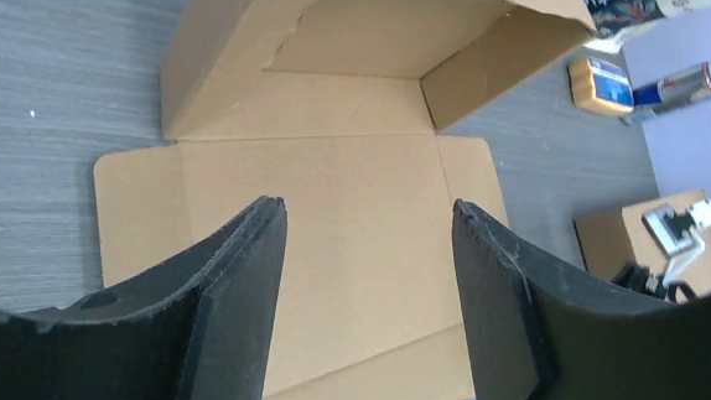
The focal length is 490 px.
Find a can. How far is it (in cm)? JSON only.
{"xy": [697, 84], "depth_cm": 65.6}
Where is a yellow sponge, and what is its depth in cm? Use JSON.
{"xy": [598, 82], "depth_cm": 65.8}
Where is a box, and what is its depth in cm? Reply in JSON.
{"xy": [348, 24], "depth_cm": 35.7}
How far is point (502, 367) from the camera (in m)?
0.094
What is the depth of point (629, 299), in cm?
7.4
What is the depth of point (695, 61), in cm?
75.9
